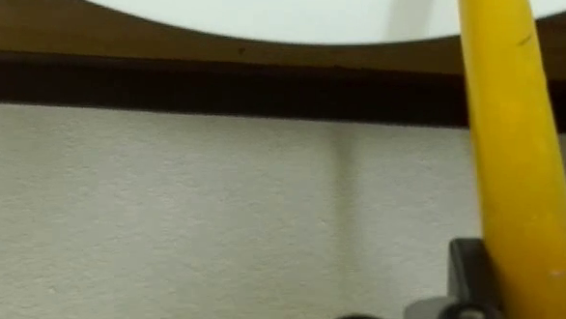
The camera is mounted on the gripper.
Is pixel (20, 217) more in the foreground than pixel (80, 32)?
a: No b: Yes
b
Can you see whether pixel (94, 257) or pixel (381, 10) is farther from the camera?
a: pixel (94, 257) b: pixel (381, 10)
a
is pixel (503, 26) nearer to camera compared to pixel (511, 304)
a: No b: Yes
a
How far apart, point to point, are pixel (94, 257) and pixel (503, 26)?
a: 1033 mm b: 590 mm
b
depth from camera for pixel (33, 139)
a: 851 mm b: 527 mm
a
